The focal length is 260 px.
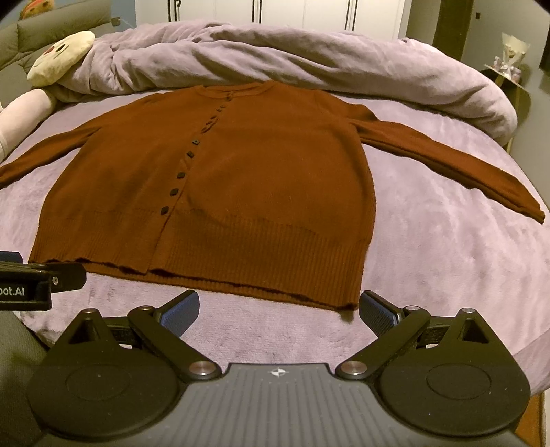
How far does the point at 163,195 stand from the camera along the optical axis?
0.271m

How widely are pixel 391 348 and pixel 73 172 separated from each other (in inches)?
17.86

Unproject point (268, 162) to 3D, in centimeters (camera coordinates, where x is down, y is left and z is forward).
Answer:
(-8.7, 1.2, 31.0)

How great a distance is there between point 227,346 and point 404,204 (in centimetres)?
25.2

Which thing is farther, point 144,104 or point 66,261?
point 144,104

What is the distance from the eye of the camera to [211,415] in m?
0.040

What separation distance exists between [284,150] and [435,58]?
0.564 meters

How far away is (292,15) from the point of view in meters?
1.612

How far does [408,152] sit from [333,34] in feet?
1.264

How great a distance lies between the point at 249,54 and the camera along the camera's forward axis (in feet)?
1.714

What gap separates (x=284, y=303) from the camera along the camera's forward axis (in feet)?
0.712

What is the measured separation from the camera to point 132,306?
0.674 feet

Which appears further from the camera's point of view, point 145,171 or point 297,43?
point 297,43

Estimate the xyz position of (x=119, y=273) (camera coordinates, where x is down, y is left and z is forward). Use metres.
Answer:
(0.042, 0.161, 0.221)

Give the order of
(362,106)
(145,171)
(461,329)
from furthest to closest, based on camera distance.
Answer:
(362,106) → (145,171) → (461,329)

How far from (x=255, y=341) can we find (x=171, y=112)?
0.460m

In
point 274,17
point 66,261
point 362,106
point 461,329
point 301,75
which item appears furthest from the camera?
point 274,17

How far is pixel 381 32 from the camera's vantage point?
1.587 metres

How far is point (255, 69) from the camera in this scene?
52.2 centimetres

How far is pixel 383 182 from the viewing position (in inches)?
12.30

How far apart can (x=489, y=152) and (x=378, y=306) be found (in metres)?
0.601

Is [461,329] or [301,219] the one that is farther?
[301,219]

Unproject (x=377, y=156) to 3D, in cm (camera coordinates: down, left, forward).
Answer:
(-11.4, -14.9, 35.3)
